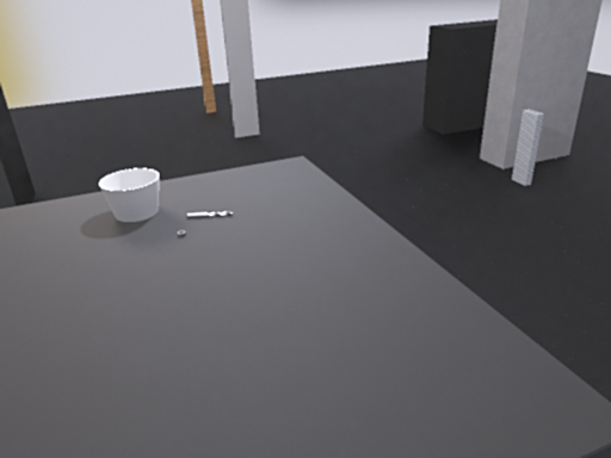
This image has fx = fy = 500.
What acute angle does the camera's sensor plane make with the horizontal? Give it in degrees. 62°
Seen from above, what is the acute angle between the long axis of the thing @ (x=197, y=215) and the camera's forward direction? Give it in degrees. 89°
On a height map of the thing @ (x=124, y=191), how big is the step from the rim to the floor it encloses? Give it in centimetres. 6 centimetres
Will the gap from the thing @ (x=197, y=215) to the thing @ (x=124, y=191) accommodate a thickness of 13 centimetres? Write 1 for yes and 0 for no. 0
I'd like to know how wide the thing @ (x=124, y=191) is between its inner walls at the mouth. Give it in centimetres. 11 centimetres
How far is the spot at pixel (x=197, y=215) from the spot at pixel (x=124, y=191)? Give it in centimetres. 14 centimetres
